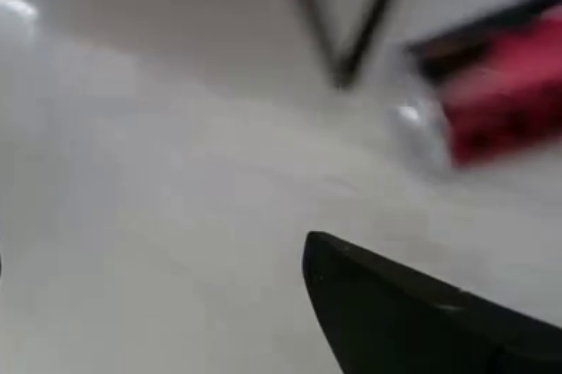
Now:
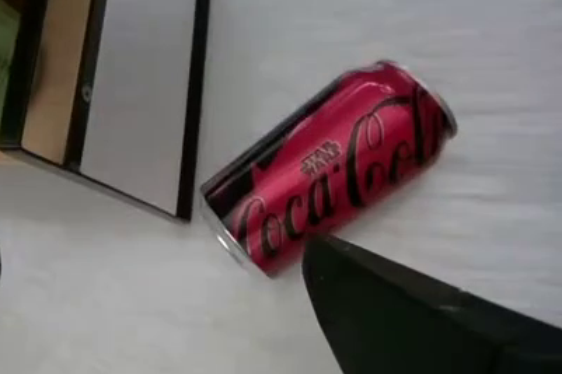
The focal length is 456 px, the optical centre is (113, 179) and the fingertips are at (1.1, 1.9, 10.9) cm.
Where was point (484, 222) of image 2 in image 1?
out of view
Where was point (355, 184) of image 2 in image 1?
out of view
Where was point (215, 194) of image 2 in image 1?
[437, 54]
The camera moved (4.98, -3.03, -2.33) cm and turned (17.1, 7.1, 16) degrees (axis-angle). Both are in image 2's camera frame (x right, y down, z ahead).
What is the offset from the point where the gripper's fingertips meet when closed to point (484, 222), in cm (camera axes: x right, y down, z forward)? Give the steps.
Same point in image 1: out of view, so can't triangulate
Estimated depth ≈ 23.9 cm
Right of the camera ≈ 19.7 cm
Down from the camera ≈ 2.3 cm
From the fingertips = (right, down, depth) - fingertips = (19.7, 2.3, 23.9) - (1.1, 1.9, 10.9) = (18.6, 0.4, 13.0) cm
If I closed now, would that point be between the fingertips? no
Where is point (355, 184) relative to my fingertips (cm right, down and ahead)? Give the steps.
Same point in image 1: out of view, so can't triangulate
Estimated depth ≈ 22.1 cm
Right of the camera ≈ 11.9 cm
Down from the camera ≈ 0.2 cm
From the fingertips = (right, down, depth) - fingertips = (11.9, 0.2, 22.1) - (1.1, 1.9, 10.9) = (10.8, -1.7, 11.2) cm
If I closed now, would that point be between the fingertips? no
